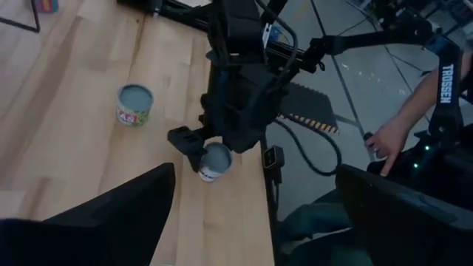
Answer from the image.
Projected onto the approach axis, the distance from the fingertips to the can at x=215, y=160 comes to 32.7 cm.
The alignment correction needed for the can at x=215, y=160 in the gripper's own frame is 5.6 cm to the left and 15.1 cm down.
